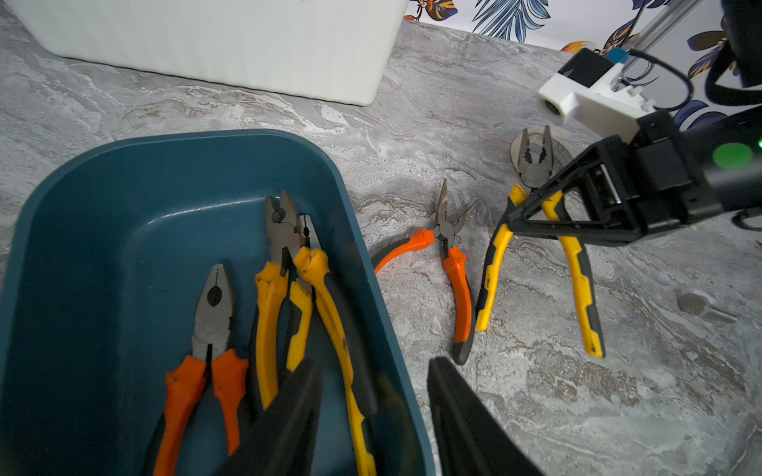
Measure the sideways offset of the orange pliers near 445,230 from the jaws. Use inches.
Right: 2.7 inches.
How far ahead of your fingertips is the orange pliers near 445,230, counting only the way the gripper faces in inches?
6.6 inches.
